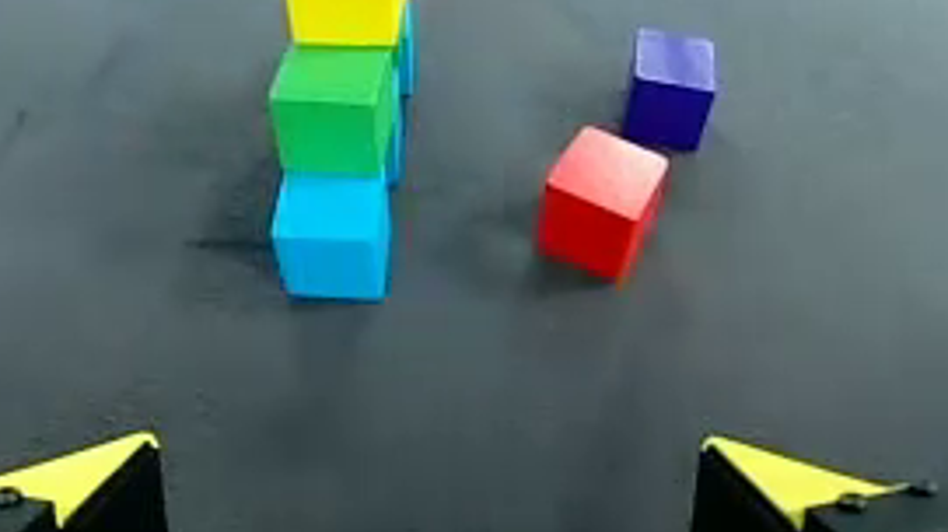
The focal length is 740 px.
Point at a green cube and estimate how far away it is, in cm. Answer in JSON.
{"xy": [334, 103], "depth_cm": 19.7}
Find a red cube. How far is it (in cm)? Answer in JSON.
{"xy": [606, 183], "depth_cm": 21.4}
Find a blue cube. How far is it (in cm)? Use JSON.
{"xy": [334, 218], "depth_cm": 20.6}
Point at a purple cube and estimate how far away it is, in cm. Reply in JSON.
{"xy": [676, 68], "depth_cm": 25.0}
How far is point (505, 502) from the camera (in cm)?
17.8
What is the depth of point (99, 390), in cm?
19.9
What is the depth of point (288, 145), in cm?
20.8
